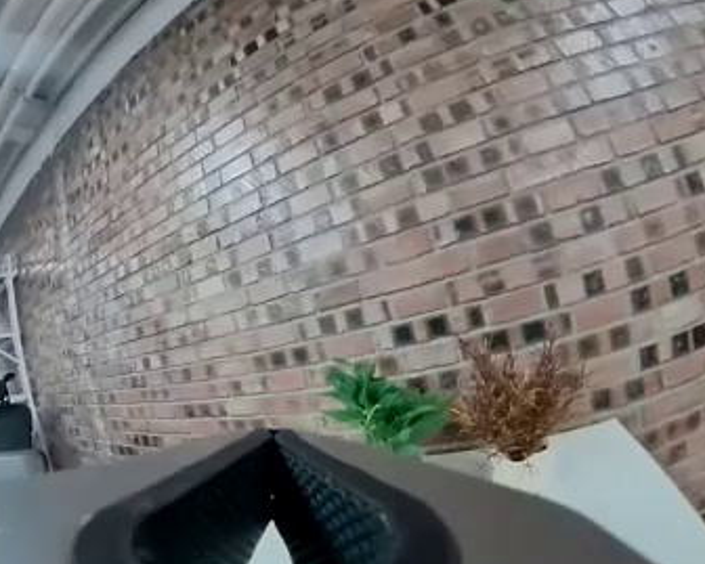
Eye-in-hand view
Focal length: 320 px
the depth at the point at (30, 263)?
1266 mm
Along the viewing direction, how far away is the point at (292, 61)?
745 mm
What's the distance to the point at (196, 342) from the camera position?
873 mm
Compute the depth of the point at (110, 244) in camera coordinates.
994 mm
